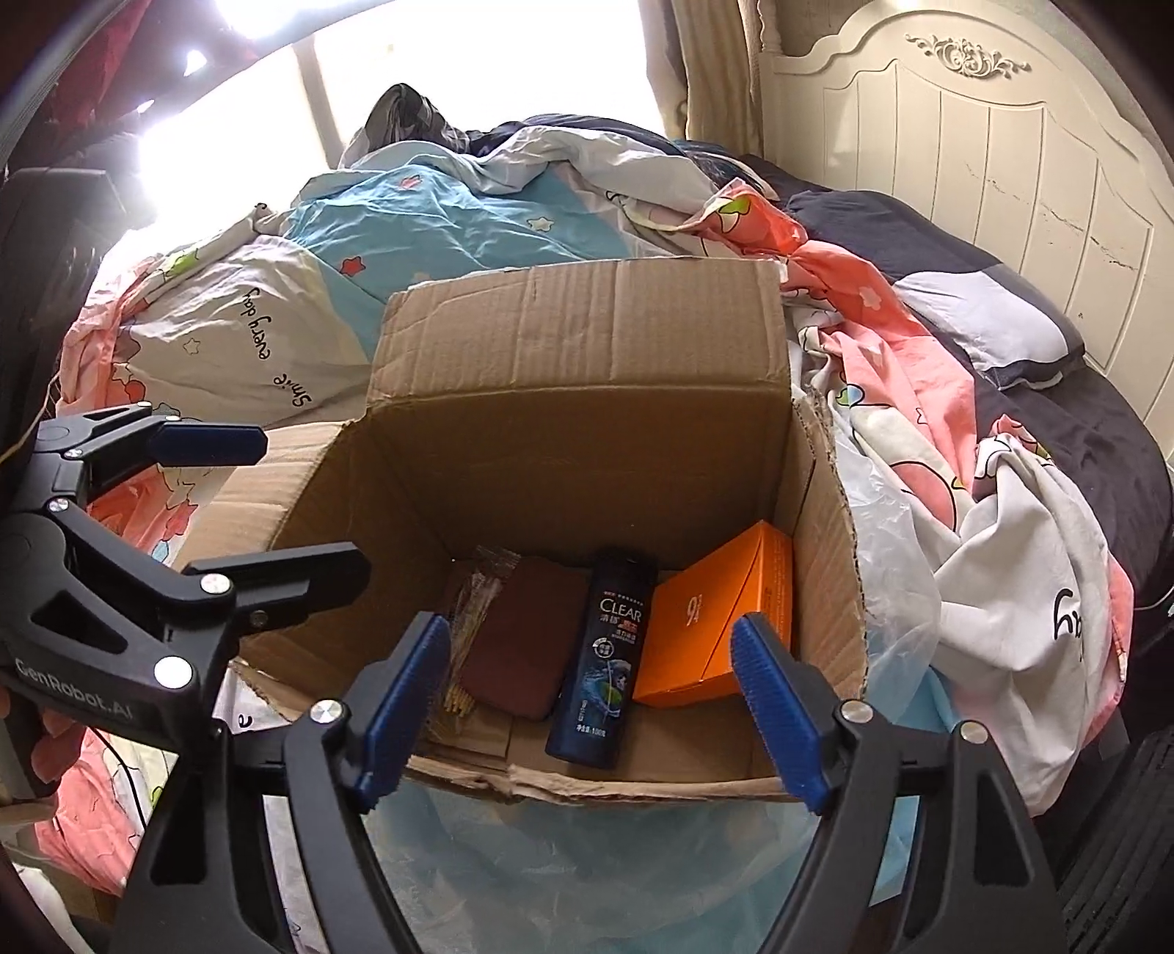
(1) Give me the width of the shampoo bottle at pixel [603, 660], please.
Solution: Around 3.6 cm.
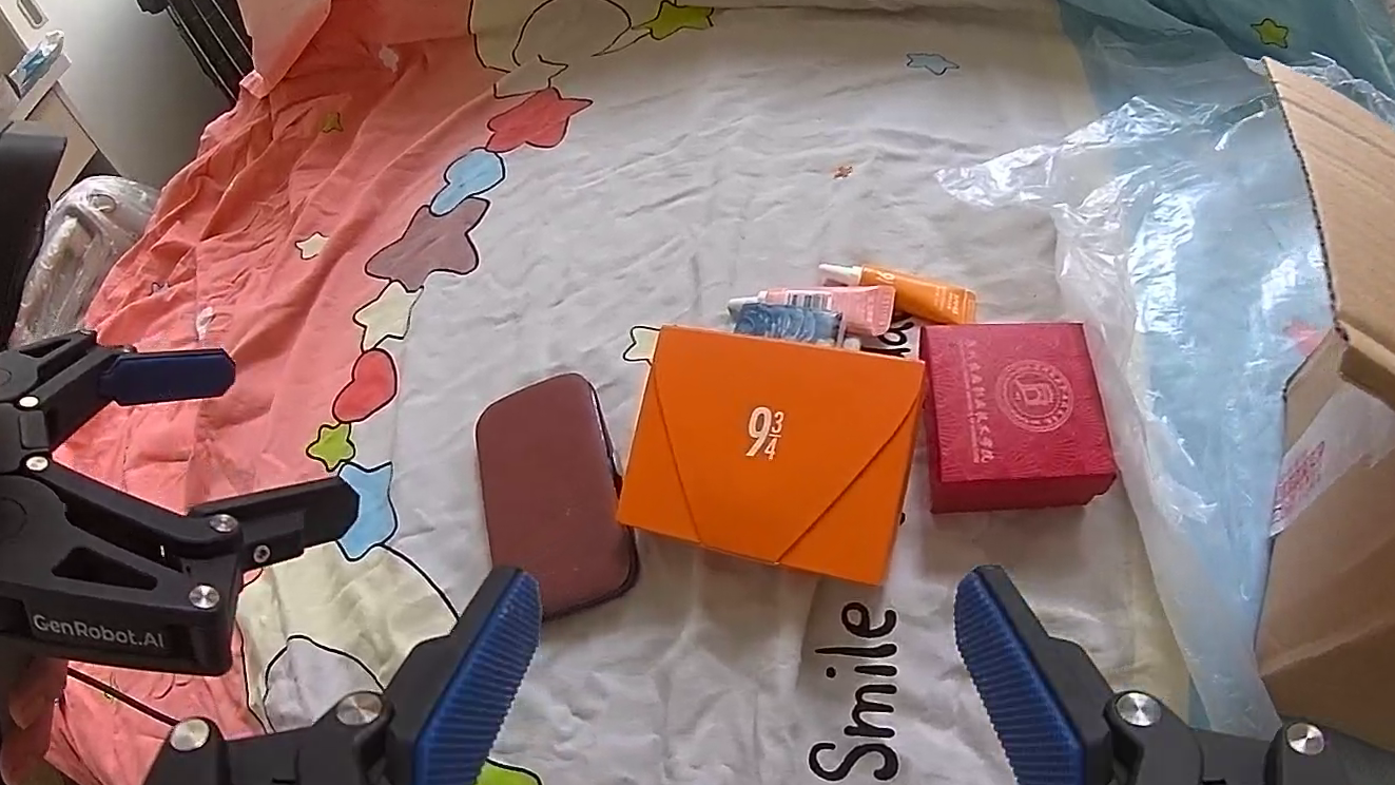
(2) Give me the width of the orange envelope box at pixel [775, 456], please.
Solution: Around 10.0 cm.
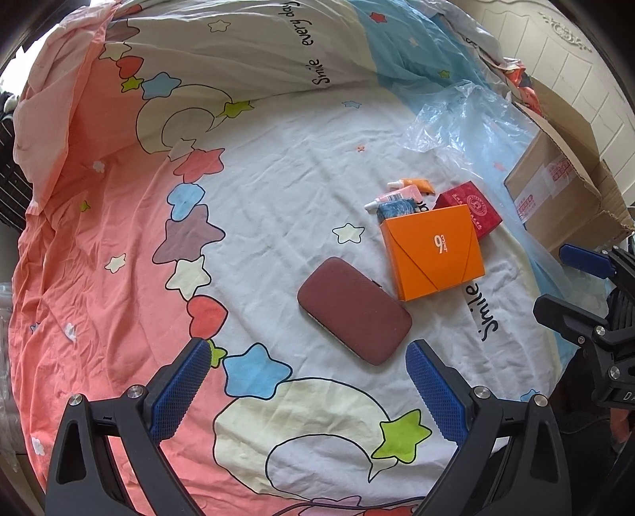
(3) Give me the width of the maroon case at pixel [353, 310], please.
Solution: Around 6.3 cm.
